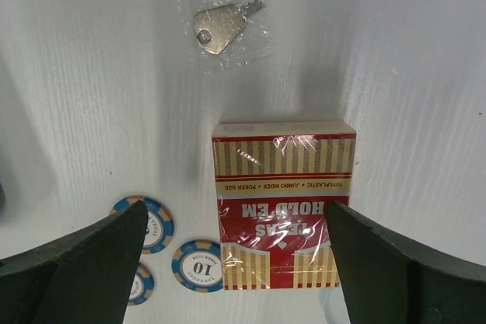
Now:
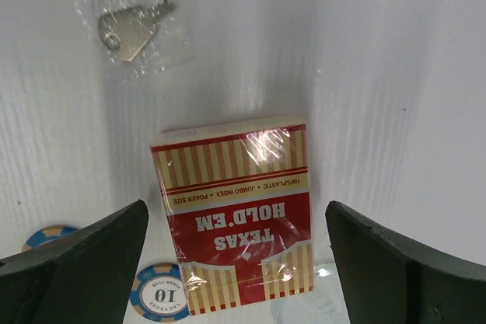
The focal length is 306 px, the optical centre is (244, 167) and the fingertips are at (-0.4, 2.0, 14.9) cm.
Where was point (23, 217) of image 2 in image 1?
[113, 185]
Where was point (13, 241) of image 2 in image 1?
[102, 205]
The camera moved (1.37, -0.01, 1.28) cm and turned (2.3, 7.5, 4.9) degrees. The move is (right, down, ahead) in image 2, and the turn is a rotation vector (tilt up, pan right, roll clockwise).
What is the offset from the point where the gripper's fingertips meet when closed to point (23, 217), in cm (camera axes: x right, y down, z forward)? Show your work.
Same point in image 1: (113, 185)
Lens distortion: small
Corrected for the turn = (113, 185) rotated by (-2.3, -7.5, -4.9) degrees = (65, 213)
Disparity in x = 65 - 23 = 42 px
Pixels from centre = 65 - 244 = -179 px
Depth = (focal length · move right - pixels from centre · move ahead) / disparity = (306 · 1.37 - (-179) · 1.28) / 42 = (419.22 - (-229.12)) / 42 = 648.34 / 42 = 15.4 cm
Right of the camera ≈ -11.3 cm
Down from the camera ≈ 2.6 cm
Offset = (right, down, depth) - fingertips = (-11.3, 2.6, 15.4) - (-0.4, 2.0, 14.9) = (-10.9, 0.6, 0.5) cm
Between the fingers? no
